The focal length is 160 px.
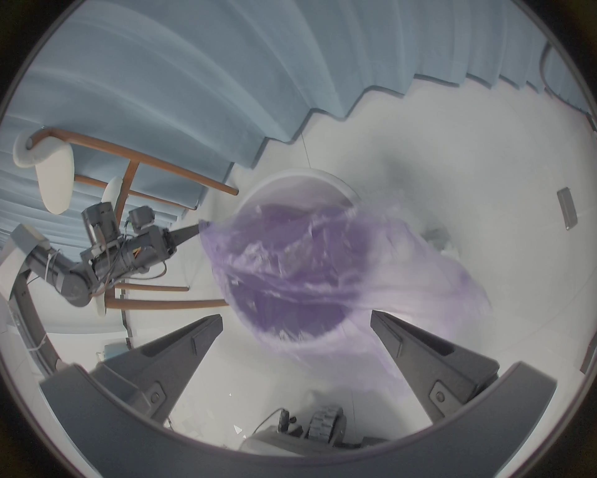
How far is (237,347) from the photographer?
21.19 inches

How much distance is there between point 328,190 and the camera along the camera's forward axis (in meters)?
0.199

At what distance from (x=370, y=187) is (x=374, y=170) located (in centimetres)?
5.1

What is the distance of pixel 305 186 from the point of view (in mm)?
217

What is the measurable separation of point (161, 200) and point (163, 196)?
0.027 meters

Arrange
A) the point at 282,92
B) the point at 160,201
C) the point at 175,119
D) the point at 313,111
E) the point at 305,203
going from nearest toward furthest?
the point at 305,203
the point at 175,119
the point at 282,92
the point at 313,111
the point at 160,201

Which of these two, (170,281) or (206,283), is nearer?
(206,283)

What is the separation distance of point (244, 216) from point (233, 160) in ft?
1.262

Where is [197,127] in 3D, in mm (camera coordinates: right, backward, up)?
(-276, -345, 312)

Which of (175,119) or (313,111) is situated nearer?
(175,119)

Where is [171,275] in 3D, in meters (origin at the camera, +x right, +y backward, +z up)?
(-0.813, -0.866, -0.231)

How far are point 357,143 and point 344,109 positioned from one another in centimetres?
10.9

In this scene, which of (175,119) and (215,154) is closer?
(175,119)

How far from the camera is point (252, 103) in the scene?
1.072 ft

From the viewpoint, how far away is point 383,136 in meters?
0.366

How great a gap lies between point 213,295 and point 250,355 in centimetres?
29.9

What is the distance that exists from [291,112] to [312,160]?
6.36 inches

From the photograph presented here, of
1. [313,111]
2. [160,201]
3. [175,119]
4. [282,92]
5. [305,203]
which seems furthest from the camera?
[160,201]

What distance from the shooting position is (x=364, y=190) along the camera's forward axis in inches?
15.09

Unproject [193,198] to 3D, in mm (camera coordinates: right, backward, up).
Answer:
(-516, -706, 205)

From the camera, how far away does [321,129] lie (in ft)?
1.516

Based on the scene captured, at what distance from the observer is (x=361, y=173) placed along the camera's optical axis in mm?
391

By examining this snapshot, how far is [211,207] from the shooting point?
690mm
